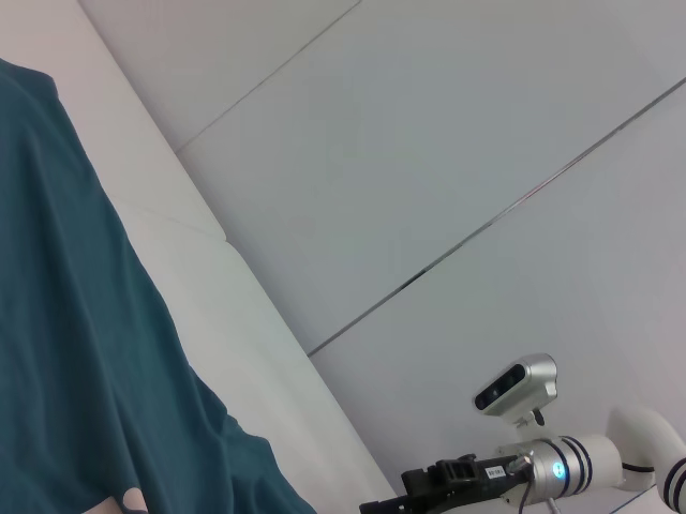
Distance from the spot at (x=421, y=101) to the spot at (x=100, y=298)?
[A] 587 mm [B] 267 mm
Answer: A
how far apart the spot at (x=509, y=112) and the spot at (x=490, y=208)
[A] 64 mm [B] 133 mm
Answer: B
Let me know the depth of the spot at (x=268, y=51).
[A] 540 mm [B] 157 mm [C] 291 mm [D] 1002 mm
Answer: D
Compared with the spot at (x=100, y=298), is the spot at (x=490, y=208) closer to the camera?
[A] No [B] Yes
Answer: A
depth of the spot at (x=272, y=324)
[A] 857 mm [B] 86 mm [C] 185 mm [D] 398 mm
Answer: A
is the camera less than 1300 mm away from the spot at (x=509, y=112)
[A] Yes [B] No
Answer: A
